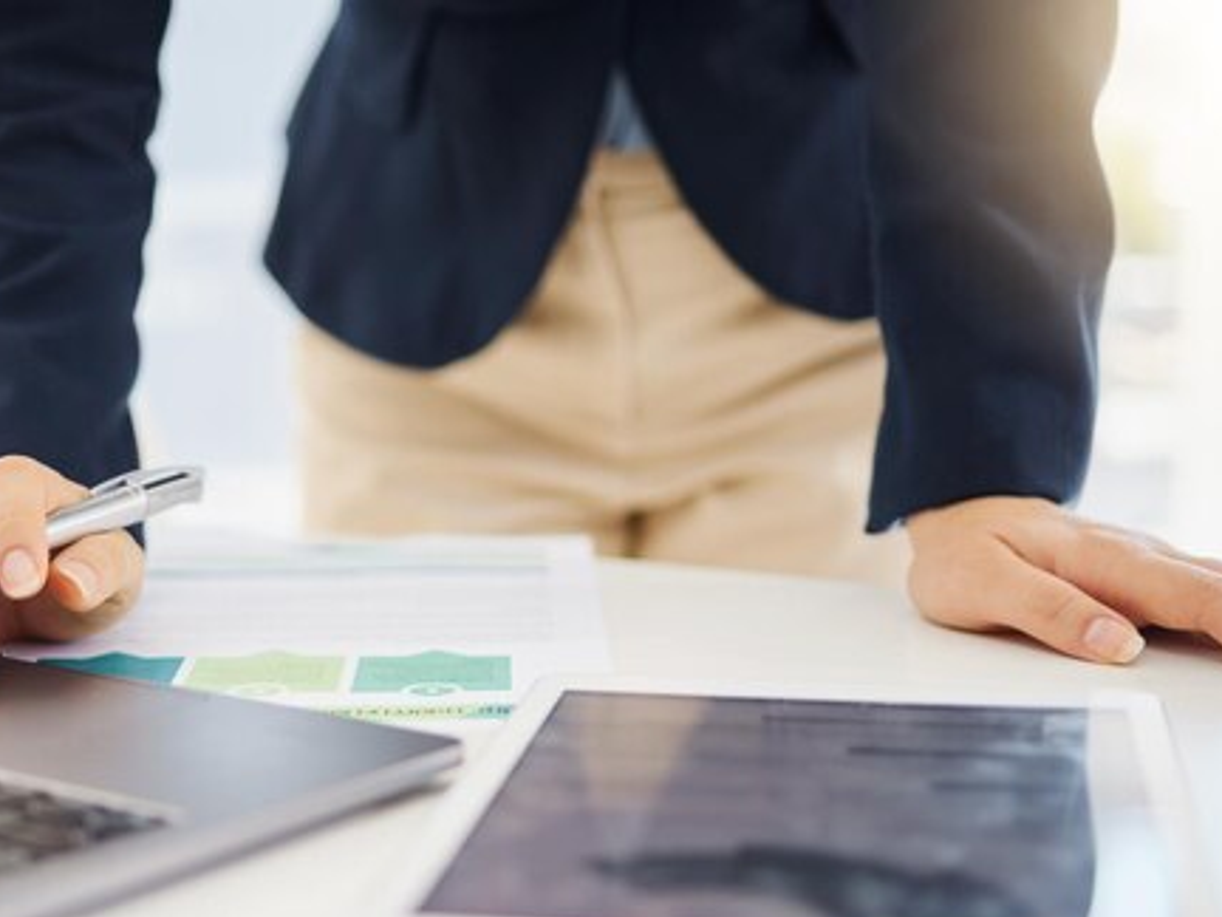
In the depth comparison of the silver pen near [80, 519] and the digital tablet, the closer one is the digital tablet.
